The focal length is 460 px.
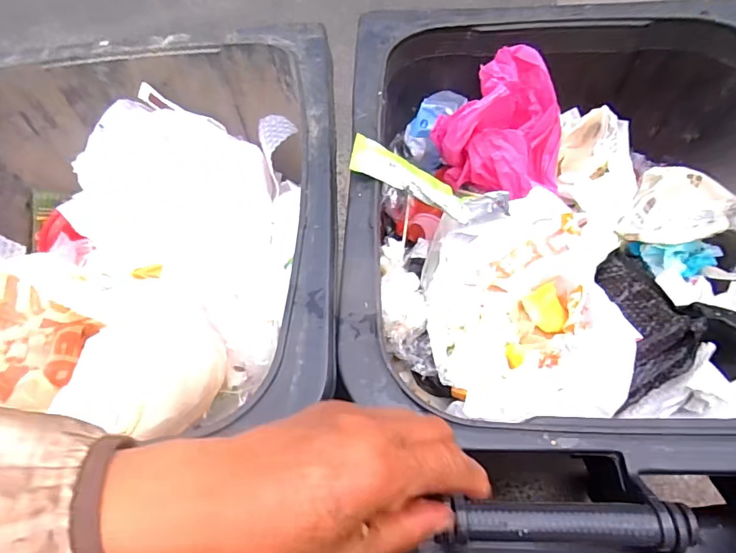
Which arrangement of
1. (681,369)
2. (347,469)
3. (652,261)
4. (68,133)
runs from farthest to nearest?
(68,133) > (652,261) > (681,369) > (347,469)

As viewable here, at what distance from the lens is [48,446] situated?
0.20m

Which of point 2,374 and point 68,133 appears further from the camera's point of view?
point 68,133

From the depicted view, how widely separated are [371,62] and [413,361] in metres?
0.39

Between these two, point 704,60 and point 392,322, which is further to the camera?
point 704,60

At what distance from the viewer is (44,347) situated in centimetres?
57.5

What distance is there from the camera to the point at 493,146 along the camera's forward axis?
0.59m

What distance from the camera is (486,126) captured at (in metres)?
0.59

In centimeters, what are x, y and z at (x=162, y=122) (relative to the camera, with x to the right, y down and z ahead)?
(-29.5, -22.1, 66.1)

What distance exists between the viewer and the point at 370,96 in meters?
0.58

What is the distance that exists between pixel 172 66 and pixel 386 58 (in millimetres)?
323

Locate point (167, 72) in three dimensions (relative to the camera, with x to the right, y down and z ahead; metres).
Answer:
(-0.300, -0.305, 0.688)

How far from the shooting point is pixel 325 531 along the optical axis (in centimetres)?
18.3

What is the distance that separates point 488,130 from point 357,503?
51.8 centimetres

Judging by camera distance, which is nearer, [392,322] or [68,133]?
[392,322]

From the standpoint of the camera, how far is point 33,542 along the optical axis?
0.17 meters

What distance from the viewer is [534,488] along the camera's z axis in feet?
3.90

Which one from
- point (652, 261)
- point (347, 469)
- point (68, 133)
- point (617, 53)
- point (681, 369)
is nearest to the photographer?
point (347, 469)

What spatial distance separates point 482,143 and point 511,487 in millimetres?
973

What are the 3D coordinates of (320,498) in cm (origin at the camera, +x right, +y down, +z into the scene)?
(-1.9, 8.8, 18.3)

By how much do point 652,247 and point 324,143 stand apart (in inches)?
17.11

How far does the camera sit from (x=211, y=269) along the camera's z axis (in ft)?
2.46

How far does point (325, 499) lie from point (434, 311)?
1.319 feet
